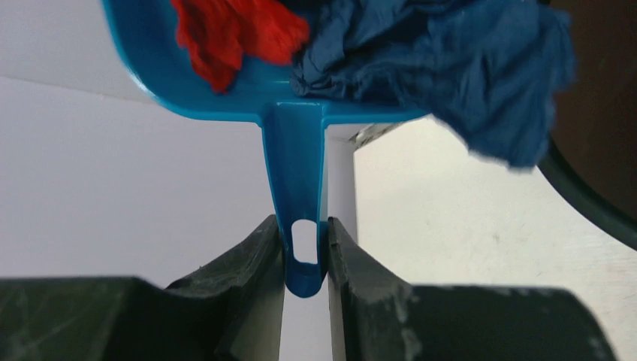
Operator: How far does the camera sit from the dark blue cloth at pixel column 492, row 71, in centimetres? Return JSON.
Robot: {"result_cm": 8.6}
